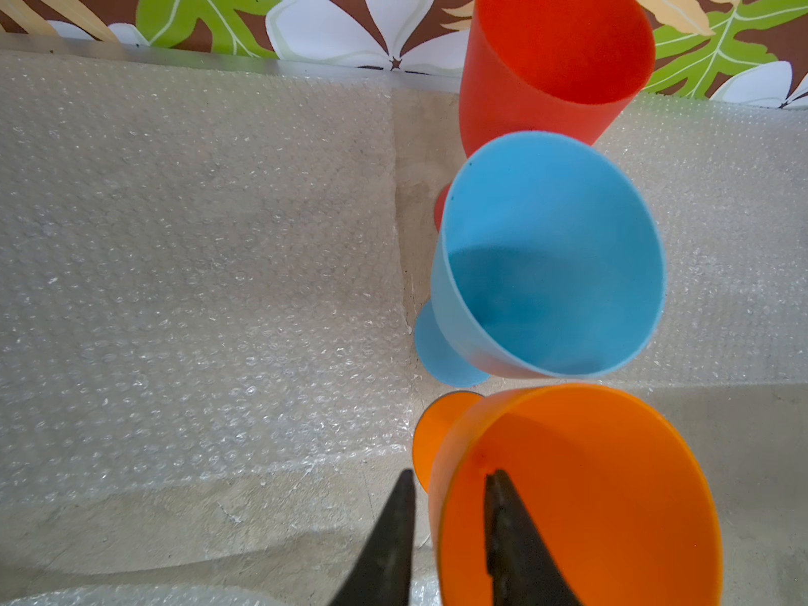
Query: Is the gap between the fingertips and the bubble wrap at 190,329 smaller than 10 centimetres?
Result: No
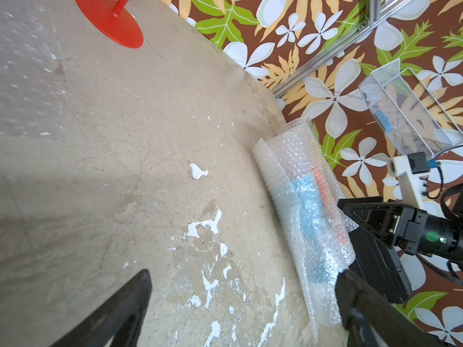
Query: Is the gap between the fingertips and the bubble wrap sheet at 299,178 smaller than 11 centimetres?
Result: No
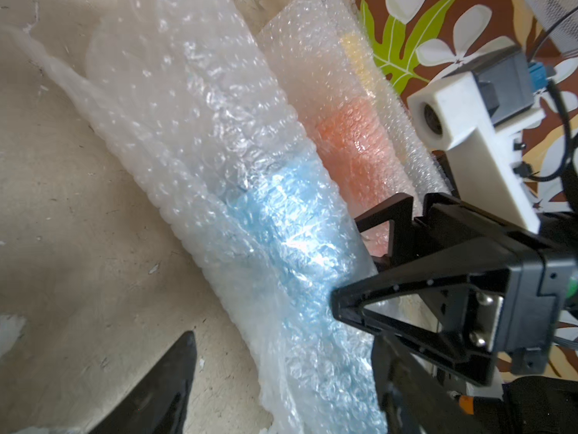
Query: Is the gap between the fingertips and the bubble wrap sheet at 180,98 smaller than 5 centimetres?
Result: No
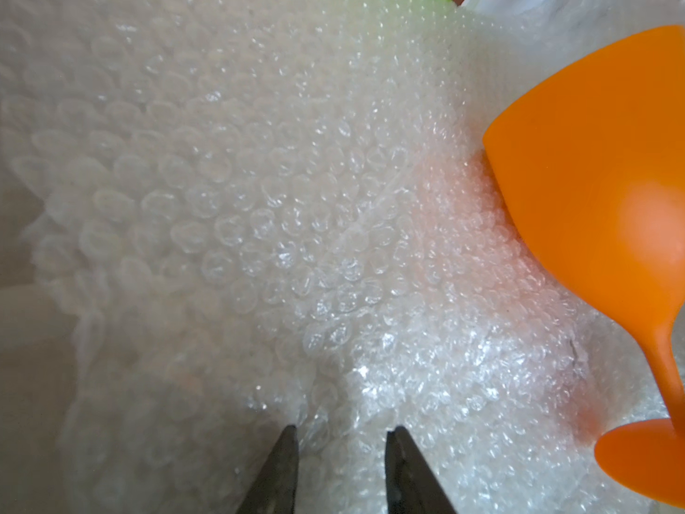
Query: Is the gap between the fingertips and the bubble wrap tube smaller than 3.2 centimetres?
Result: No
